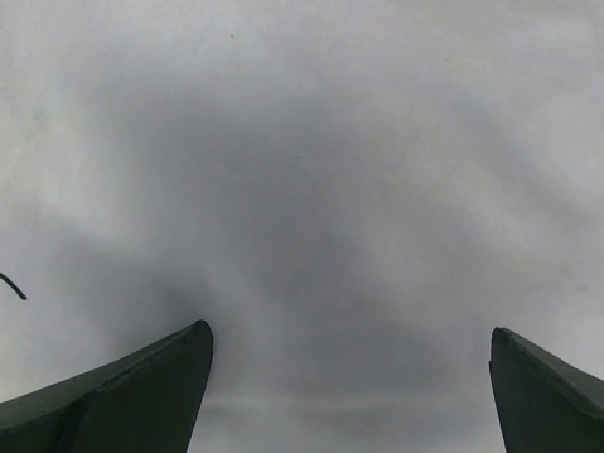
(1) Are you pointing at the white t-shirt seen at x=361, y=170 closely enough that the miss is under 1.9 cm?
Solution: No.
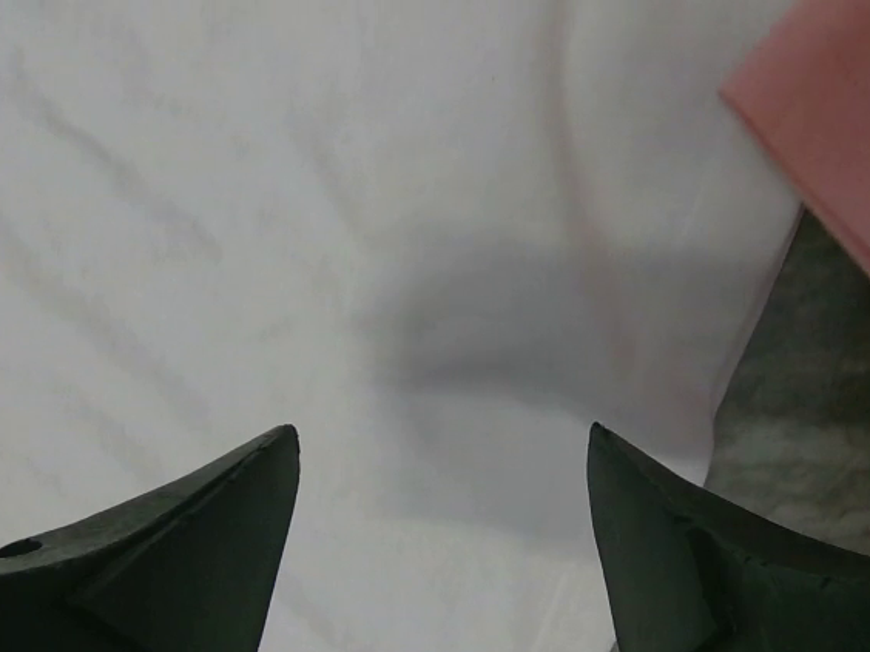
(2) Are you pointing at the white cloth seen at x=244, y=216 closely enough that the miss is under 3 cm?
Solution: No.
